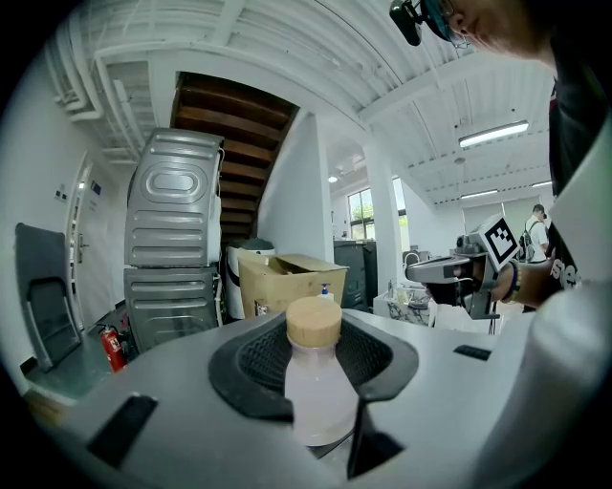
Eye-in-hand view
**Question:** How far away from the viewer does point (413, 221) sit? Tell me briefly.
**Answer:** It's roughly 15.4 ft from the lens.

**Question:** Is point (395, 212) nearer the camera than point (264, 210) is? Answer yes or no.
**Answer:** yes

**Question:** Between point (429, 229) and point (436, 183), which is at greater depth? Tell me briefly.
**Answer:** That would be point (429, 229).

